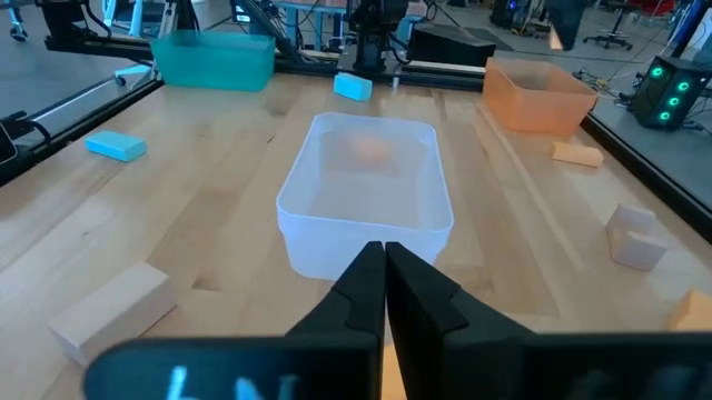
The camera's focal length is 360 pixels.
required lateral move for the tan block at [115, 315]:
left
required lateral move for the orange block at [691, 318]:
right
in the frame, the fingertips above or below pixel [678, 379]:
above
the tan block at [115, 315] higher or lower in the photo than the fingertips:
lower
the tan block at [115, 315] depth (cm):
22.0
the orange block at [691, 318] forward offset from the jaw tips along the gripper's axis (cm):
11.0
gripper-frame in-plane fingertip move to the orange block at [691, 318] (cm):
22.6 to the right, 11.3 down
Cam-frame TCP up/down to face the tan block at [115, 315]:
down
